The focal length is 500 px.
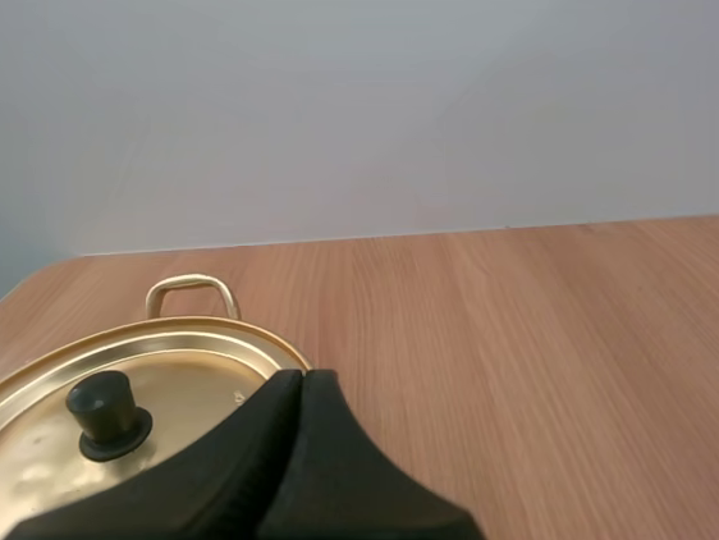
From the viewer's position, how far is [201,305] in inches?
16.79

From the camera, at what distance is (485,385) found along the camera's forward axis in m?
0.32

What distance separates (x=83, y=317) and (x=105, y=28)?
0.24 m

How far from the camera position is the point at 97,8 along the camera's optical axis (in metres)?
0.40

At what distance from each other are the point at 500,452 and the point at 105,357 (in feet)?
0.70

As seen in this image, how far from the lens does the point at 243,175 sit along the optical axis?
0.48 meters

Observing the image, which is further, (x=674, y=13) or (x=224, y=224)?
(x=224, y=224)

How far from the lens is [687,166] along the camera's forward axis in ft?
1.53

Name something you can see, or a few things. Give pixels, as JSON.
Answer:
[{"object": "looped handle", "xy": [191, 289]}, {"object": "black knob", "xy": [105, 412]}]

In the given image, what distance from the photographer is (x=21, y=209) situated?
49.8 cm

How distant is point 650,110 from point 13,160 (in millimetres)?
594

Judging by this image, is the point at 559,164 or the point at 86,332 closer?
the point at 86,332

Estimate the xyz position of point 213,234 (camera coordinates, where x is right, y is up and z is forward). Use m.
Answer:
(-0.150, 0.036, 0.512)

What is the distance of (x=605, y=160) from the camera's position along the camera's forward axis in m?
0.47

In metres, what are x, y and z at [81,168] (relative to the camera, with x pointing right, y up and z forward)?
(-0.268, 0.098, 0.475)

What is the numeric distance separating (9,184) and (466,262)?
44.9cm

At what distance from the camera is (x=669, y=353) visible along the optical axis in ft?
1.08

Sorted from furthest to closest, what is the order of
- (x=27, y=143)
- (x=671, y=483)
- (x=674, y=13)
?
(x=27, y=143)
(x=674, y=13)
(x=671, y=483)
